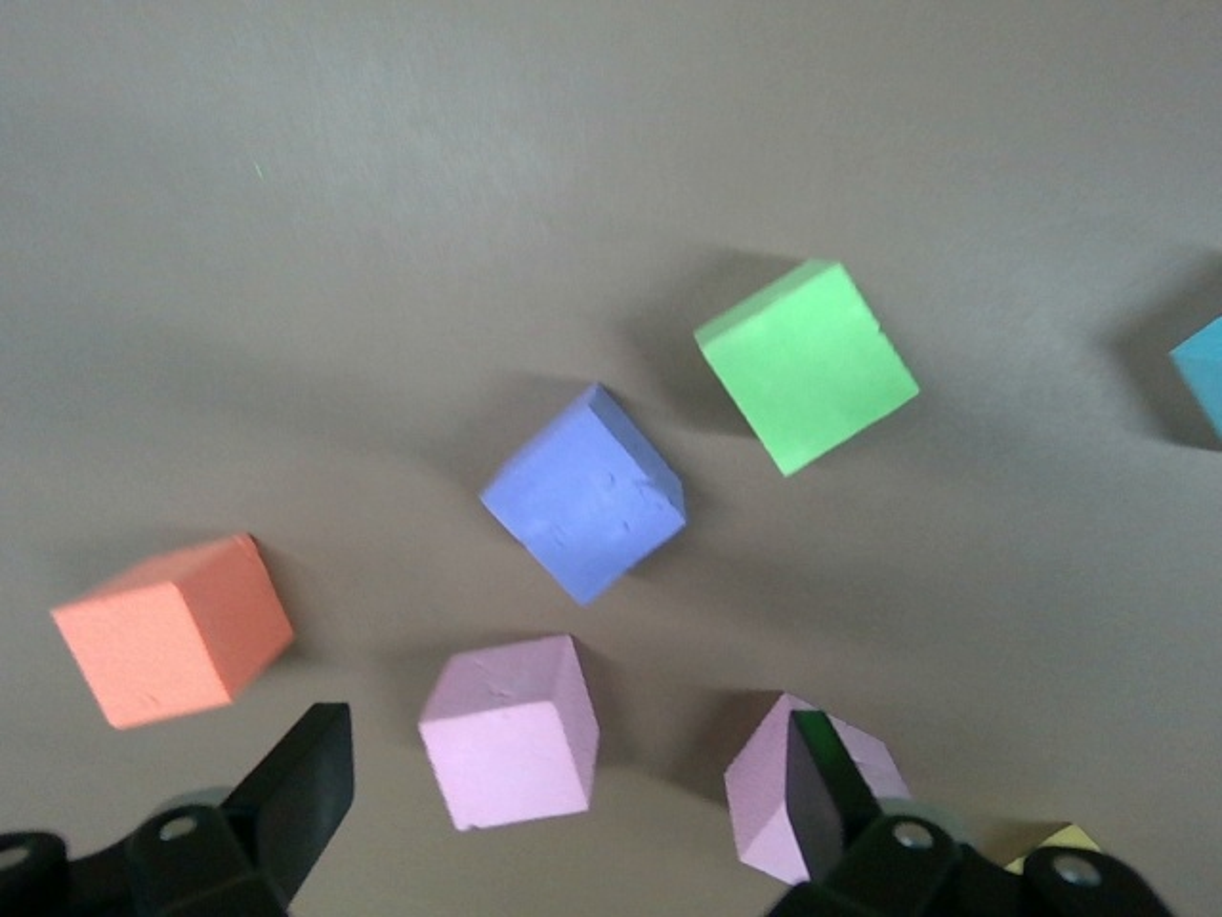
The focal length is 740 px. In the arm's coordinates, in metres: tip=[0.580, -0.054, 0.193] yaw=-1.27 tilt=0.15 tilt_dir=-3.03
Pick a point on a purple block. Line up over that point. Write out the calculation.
Purple block: at (587, 495)
Spot straight below the gripper: (600, 539)
Offset right in the picture ≈ -0.005 m
Offset up in the picture ≈ 0.018 m
Picture right, in the arm's axes = (cos(yaw), sin(yaw)) = (cos(-1.27), sin(-1.27)) = (0.296, -0.955)
Picture up, in the arm's axes = (-sin(yaw), cos(yaw)) = (0.955, 0.296)
Move = offset right × picture right + offset up × picture up = -0.005 × (0.296, -0.955) + 0.018 × (0.955, 0.296) = (0.016, 0.010) m
Goal = tip + move = (0.580, -0.054) + (0.016, 0.010) = (0.596, -0.044) m
Distance to move = √(0.016² + 0.010²) = 0.019 m
Lined up to begin with (within 0.02 m)? 0.019 < 0.02, so yes
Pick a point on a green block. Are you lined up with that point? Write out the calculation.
Green block: at (804, 358)
Spot straight below the gripper: (600, 539)
Offset right in the picture ≈ 0.079 m
Offset up in the picture ≈ 0.072 m
Picture right, in the arm's axes = (cos(yaw), sin(yaw)) = (cos(-1.27), sin(-1.27)) = (0.296, -0.955)
Picture up, in the arm's axes = (-sin(yaw), cos(yaw)) = (0.955, 0.296)
Move = offset right × picture right + offset up × picture up = 0.079 × (0.296, -0.955) + 0.072 × (0.955, 0.296) = (0.092, -0.054) m
Goal = tip + move = (0.580, -0.054) + (0.092, -0.054) = (0.672, -0.108) m
Distance to move = √(0.092² + (-0.054)²) = 0.107 m
Lined up (within 0.02 m)? 0.107 ≥ 0.02, so no
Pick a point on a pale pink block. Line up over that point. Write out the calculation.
Pale pink block: at (766, 841)
Spot straight below the gripper: (600, 539)
Offset right in the picture ≈ 0.072 m
Offset up in the picture ≈ -0.148 m
Picture right, in the arm's axes = (cos(yaw), sin(yaw)) = (cos(-1.27), sin(-1.27)) = (0.296, -0.955)
Picture up, in the arm's axes = (-sin(yaw), cos(yaw)) = (0.955, 0.296)
Move = offset right × picture right + offset up × picture up = 0.072 × (0.296, -0.955) + (-0.148) × (0.955, 0.296) = (-0.120, -0.113) m
Goal = tip + move = (0.580, -0.054) + (-0.120, -0.113) = (0.460, -0.167) m
Distance to move = √((-0.120)² + (-0.113)²) = 0.165 m
Lined up to begin with (within 0.02 m)? 0.165 ≥ 0.02, so no
